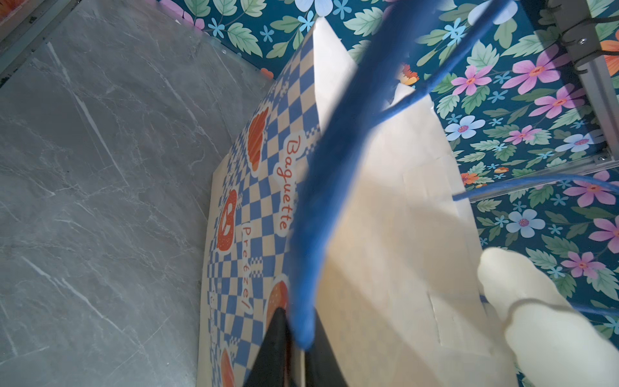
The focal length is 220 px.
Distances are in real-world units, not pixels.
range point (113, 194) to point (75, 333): 148 millimetres
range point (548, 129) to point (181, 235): 884 millimetres
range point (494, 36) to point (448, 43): 74 millimetres
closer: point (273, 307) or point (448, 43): point (273, 307)
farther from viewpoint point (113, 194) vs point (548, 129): point (548, 129)
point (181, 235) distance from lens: 310 millimetres
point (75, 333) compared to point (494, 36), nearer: point (75, 333)
